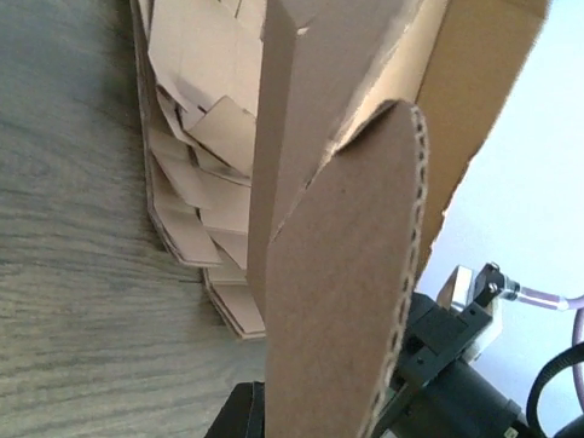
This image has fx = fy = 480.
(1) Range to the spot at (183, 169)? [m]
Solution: ~0.43 metres
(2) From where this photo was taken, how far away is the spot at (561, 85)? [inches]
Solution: ~29 inches
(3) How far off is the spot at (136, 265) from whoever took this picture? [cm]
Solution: ~38 centimetres
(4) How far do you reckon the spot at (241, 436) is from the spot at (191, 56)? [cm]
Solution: ~47 centimetres
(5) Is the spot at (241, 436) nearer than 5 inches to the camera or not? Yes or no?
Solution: yes
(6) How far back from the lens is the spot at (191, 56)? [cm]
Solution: ~48 centimetres
